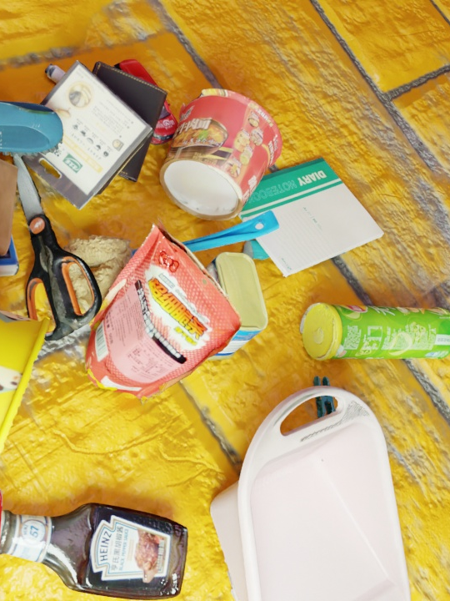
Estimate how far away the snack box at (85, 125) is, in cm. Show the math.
Edges: (142, 80), (55, 191)
Physical size ≈ 16.1 cm
Apparent size = sqrt((142 - 55)^2 + (191 - 80)^2) = 141 px
Focal length ≈ 760 px
Distance from the camera = focal length * physical size / apparent size = 760 * 16.1 / 141 = 86.8 cm
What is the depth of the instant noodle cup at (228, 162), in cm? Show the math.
Edges: (254, 100), (179, 206)
Physical size ≈ 16.0 cm
Apparent size = sqrt((254 - 179)^2 + (206 - 100)^2) = 130 px
Distance from the camera = focal length * physical size / apparent size = 760 * 16.0 / 130 = 93.5 cm
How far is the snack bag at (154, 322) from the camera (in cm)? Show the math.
Edges: (194, 255), (101, 388)
Physical size ≈ 15.7 cm
Apparent size = sqrt((194 - 101)^2 + (388 - 255)^2) = 162 px
Distance from the camera = focal length * physical size / apparent size = 760 * 15.7 / 162 = 73.7 cm
